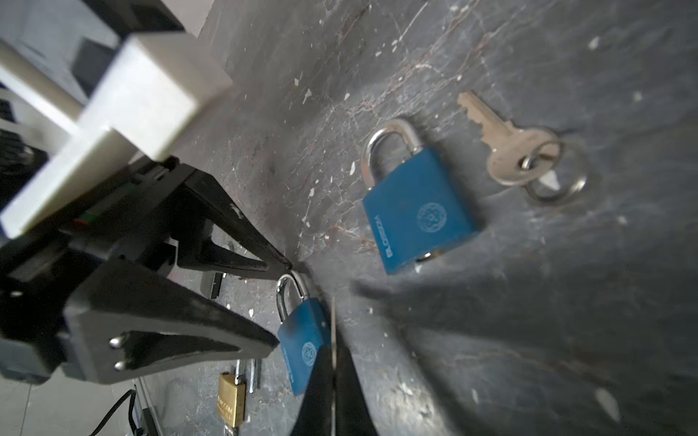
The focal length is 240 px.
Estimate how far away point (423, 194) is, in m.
0.090
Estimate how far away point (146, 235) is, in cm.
12.0
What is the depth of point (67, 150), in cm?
7.4
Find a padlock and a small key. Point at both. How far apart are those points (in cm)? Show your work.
Padlock: at (420, 220), depth ~ 8.9 cm
Small key: at (514, 142), depth ~ 8.2 cm
Gap in the image plane ~ 3.8 cm
Depth gap = 8.9 - 8.2 = 0.7 cm
Distance = sqrt(gap in the image plane**2 + depth gap**2) = sqrt(3.8**2 + 0.7**2) = 3.9 cm
